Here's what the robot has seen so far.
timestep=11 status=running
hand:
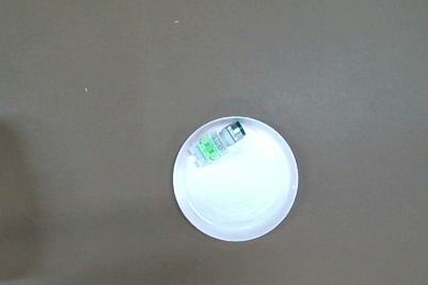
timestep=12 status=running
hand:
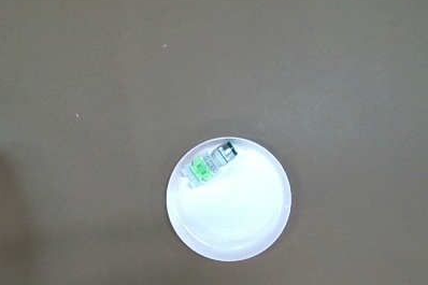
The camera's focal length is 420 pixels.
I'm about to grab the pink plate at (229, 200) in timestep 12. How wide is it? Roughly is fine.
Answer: 0.18 metres
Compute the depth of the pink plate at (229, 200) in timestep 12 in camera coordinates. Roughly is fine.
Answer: 0.63 metres
